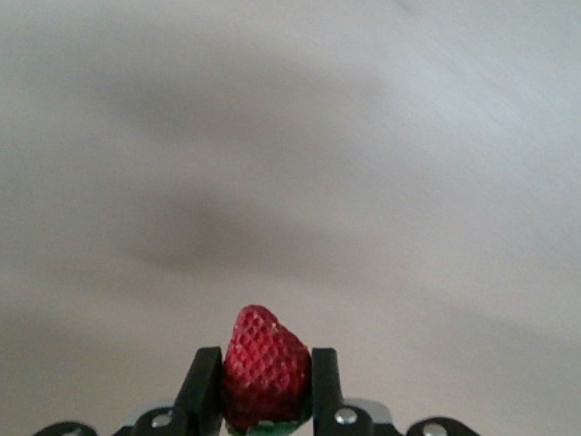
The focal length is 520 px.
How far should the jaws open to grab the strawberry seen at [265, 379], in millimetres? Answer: ~24 mm
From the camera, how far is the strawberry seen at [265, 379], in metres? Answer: ~0.138 m
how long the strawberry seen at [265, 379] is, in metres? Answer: ~0.035 m
